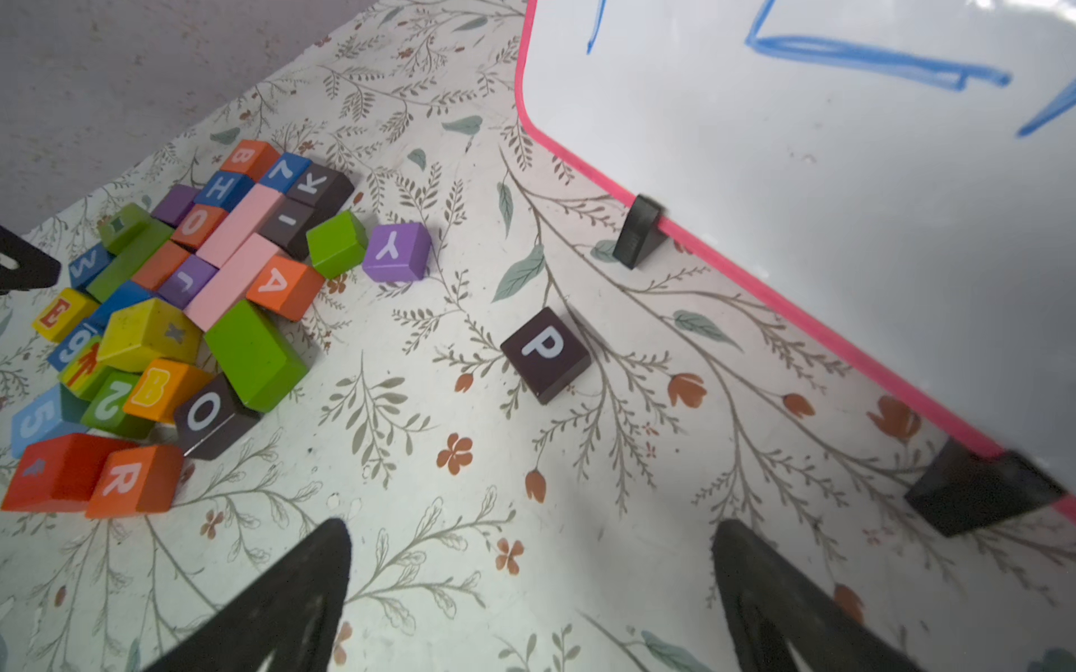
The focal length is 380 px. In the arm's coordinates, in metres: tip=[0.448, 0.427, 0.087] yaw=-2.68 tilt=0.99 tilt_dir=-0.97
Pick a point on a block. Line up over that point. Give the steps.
Block: pixel (283, 284)
Where the gripper would land: (565, 550)
Gap right in the picture ≈ -0.158 m
Gap up in the picture ≈ 0.123 m
Picture right, in the arm's axes = (cos(yaw), sin(yaw)) = (cos(-2.68), sin(-2.68)) = (-0.895, -0.445)
Picture up, in the arm's axes = (-sin(yaw), cos(yaw)) = (0.445, -0.895)
Move = gap right × picture right + gap up × picture up = -0.158 × (-0.895, -0.445) + 0.123 × (0.445, -0.895) = (0.196, -0.040) m
New position = tip + move = (0.448, 0.427) + (0.196, -0.040) = (0.644, 0.387) m
Distance to move = √(0.196² + (-0.040)²) = 0.200 m
Lined up to begin with (within 0.02 m)? 0.200 ≥ 0.02, so no
